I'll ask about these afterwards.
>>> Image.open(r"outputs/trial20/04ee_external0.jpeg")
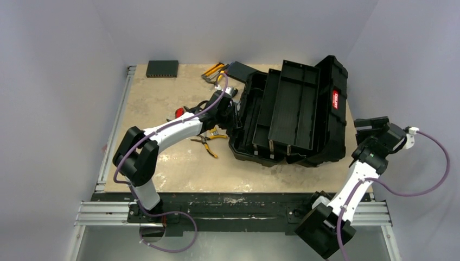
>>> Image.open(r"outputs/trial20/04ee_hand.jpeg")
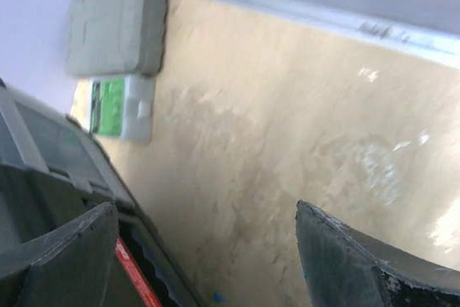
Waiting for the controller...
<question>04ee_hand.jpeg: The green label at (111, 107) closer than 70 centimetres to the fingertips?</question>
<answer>Yes</answer>
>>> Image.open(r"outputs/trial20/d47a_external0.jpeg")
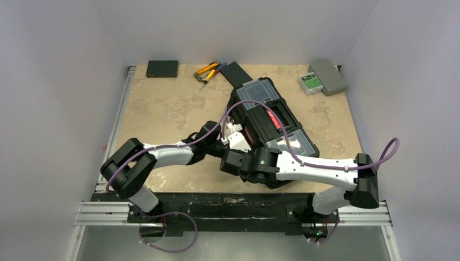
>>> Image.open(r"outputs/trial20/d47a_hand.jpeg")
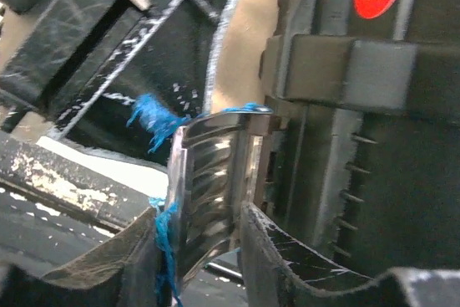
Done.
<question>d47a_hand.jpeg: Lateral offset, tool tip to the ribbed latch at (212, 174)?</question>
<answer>Right 0.3 centimetres</answer>
